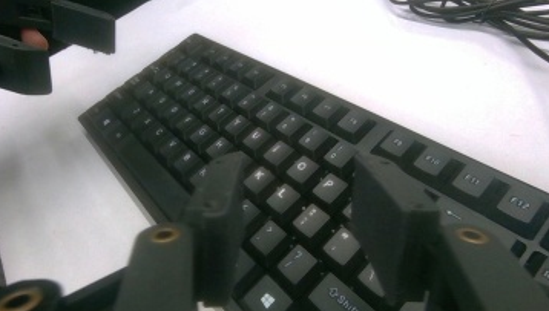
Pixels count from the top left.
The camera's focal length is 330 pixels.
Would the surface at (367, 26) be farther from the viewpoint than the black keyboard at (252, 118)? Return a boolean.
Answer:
True
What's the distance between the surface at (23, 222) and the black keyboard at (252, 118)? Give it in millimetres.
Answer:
I'd say 177 mm.
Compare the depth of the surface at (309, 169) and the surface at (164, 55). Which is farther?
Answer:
It would be the surface at (164, 55).
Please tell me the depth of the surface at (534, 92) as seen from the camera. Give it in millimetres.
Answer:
The surface at (534, 92) sits about 199 mm away.
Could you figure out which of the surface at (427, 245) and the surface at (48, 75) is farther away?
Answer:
The surface at (48, 75), by depth.
